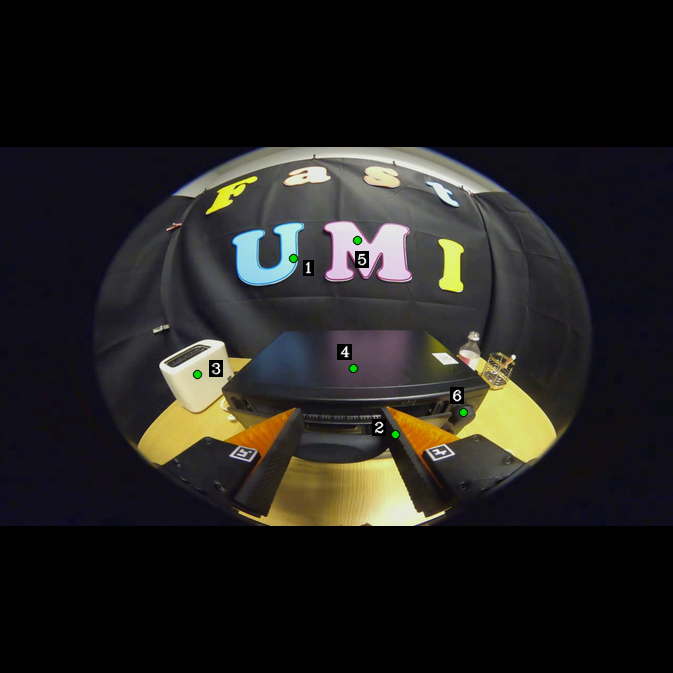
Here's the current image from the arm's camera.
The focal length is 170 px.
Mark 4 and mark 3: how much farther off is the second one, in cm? 9.0
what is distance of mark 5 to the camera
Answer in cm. 57.3
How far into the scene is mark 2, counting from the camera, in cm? 9.5
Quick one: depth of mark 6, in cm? 15.0
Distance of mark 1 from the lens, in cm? 59.2
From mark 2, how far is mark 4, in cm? 12.1
